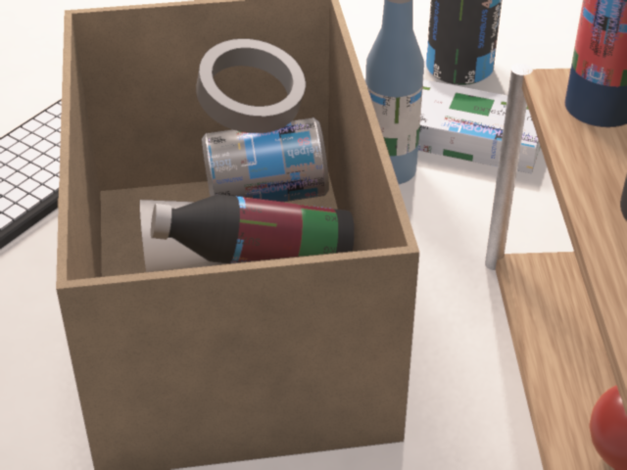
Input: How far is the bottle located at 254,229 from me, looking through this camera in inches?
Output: 38.5 inches or so.
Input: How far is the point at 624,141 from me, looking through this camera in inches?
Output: 35.7 inches.
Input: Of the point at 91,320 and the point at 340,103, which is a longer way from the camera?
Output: I think the point at 340,103.
